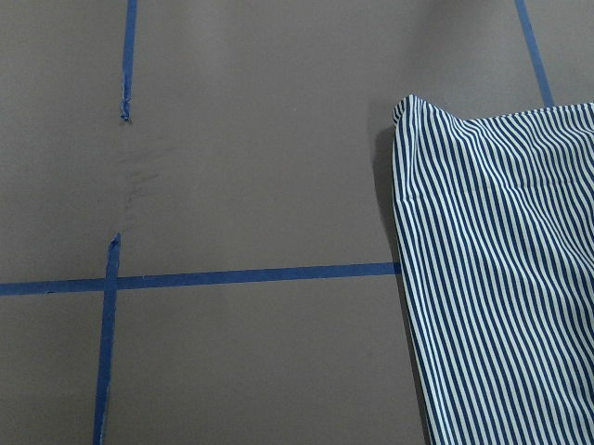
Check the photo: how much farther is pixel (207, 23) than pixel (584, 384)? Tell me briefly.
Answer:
Roughly 0.102 metres.
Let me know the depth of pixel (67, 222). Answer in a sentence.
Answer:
It's 0.362 metres away.
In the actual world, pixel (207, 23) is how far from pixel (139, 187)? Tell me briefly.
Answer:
~0.183 metres
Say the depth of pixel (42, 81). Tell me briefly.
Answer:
About 0.405 metres.
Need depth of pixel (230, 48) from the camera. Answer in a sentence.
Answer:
Pixel (230, 48) sits about 0.420 metres away.
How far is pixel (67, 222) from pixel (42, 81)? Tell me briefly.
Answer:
Roughly 0.149 metres in a straight line.
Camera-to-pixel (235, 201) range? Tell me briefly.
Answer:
Estimated at 0.371 metres.
